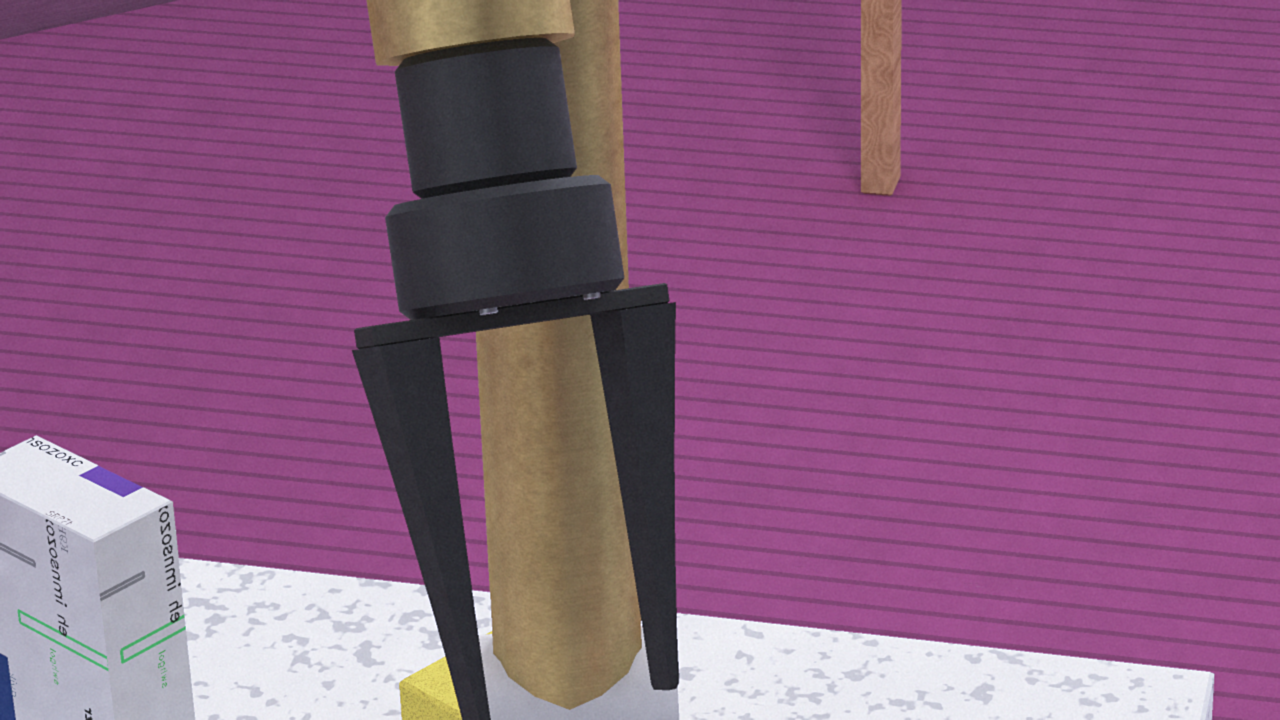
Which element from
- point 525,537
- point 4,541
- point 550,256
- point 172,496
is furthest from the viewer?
point 172,496

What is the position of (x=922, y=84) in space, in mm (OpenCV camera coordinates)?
(366, -357, 4553)

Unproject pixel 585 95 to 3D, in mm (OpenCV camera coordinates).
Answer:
(-19, -94, 1254)

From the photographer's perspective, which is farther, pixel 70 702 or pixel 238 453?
pixel 238 453

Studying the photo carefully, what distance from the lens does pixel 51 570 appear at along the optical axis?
4.846 feet

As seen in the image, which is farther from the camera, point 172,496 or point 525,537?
point 172,496

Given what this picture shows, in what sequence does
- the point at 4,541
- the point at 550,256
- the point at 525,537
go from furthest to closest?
the point at 4,541 > the point at 525,537 > the point at 550,256

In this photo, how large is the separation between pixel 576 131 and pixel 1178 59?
343.7cm

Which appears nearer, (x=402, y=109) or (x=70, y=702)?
(x=402, y=109)

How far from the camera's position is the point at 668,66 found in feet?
15.186

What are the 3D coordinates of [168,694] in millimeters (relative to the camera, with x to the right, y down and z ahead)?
(-202, 143, 1507)

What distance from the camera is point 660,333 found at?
3.369ft

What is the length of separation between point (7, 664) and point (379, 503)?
210.5 cm

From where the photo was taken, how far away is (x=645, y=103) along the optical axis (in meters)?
4.524

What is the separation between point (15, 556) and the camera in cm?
149.3

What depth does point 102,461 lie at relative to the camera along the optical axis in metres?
3.731

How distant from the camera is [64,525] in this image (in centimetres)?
145.8

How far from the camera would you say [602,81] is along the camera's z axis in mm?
1258

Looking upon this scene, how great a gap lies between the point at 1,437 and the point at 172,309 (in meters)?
0.331

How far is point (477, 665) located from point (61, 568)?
0.516m

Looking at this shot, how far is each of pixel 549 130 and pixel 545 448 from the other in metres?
0.320

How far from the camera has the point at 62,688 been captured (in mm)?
1507

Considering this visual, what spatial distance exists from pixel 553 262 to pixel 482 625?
72.4 cm
